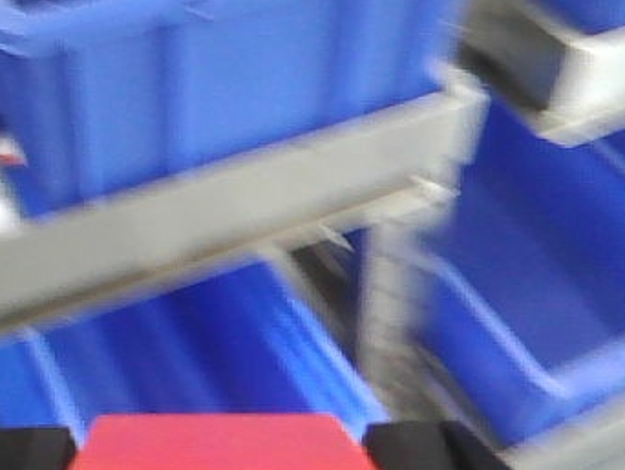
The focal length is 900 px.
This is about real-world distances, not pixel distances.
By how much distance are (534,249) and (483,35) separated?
0.522 m

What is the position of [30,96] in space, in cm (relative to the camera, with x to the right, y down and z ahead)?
(-18.2, -9.1, 57.0)

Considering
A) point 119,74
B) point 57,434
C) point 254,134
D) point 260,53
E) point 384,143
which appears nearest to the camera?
point 57,434

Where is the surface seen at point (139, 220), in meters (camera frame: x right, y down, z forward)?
(-0.129, -0.011, 0.665)

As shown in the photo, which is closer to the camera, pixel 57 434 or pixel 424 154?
pixel 57 434

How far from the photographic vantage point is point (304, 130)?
0.693 m

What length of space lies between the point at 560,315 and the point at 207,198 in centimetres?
79.0

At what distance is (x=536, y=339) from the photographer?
51.43 inches

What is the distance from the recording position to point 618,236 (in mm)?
1363

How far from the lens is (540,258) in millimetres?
1376

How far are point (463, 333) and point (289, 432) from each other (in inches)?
41.30

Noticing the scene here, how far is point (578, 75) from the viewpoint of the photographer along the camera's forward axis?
2.767 feet

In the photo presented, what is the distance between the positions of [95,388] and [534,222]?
737 millimetres

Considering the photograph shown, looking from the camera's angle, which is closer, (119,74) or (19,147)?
(119,74)

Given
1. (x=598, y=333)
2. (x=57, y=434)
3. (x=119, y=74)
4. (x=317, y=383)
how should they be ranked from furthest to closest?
(x=598, y=333) > (x=317, y=383) > (x=119, y=74) > (x=57, y=434)

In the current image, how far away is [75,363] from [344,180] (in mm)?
462

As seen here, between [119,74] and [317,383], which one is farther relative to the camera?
[317,383]

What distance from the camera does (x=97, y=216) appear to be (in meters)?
0.642

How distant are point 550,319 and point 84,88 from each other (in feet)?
3.043

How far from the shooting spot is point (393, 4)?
2.137ft

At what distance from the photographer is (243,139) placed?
2.203ft

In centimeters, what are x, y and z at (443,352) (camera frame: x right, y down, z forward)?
(16.9, 15.2, 119.8)

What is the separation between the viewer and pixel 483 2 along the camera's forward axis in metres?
0.927
